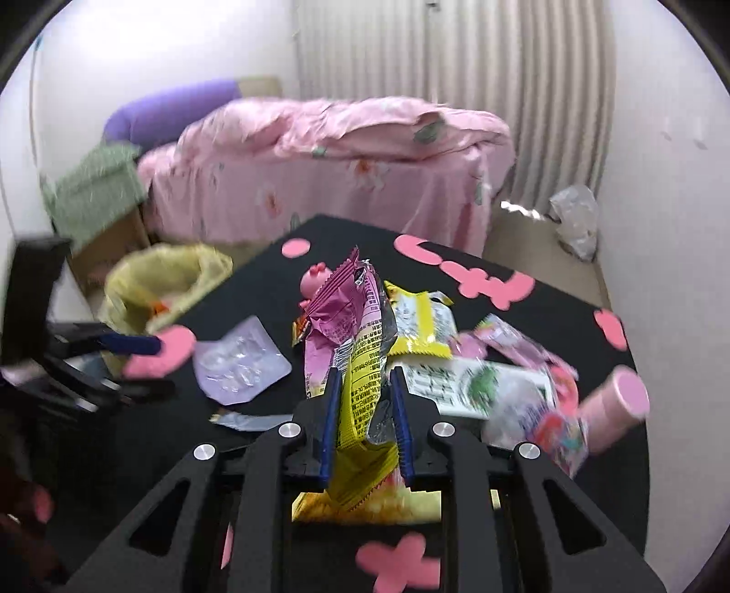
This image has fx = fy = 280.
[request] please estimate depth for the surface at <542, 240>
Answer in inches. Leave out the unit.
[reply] 59.1
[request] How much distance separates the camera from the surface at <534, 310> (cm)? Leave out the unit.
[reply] 30.8
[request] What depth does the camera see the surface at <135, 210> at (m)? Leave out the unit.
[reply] 1.222
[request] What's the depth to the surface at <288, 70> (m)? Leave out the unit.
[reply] 1.966
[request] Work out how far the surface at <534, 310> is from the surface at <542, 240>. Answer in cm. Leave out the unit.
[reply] 155.9
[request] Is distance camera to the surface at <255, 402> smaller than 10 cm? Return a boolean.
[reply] false
